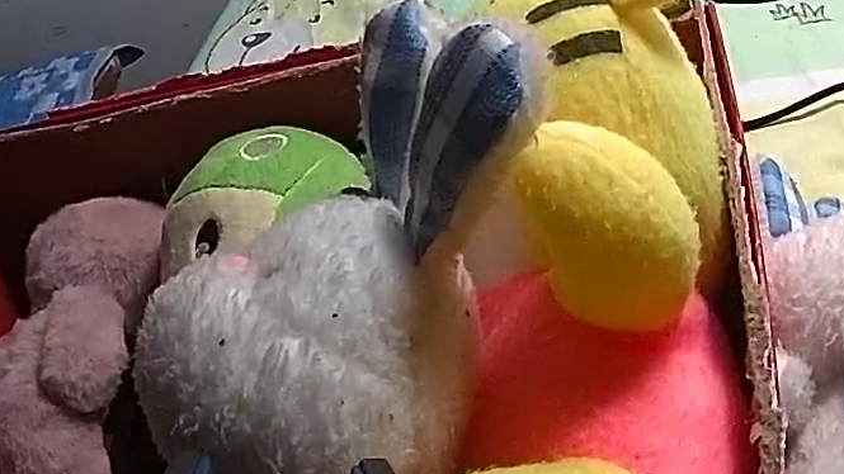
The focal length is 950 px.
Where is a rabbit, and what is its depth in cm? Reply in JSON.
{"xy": [315, 351], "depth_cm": 18.0}
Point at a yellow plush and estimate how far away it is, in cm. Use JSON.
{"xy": [617, 180], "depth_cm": 16.9}
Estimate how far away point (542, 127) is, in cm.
17.9
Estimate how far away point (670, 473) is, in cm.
16.2
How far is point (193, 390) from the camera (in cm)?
18.5
